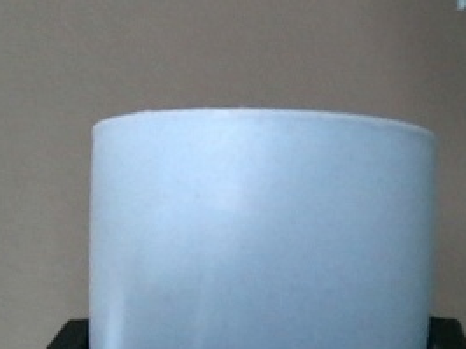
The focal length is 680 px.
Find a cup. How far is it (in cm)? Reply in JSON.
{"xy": [263, 235], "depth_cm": 11.1}
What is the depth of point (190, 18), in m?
0.36
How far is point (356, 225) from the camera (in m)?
0.12
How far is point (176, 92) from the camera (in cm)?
36.4
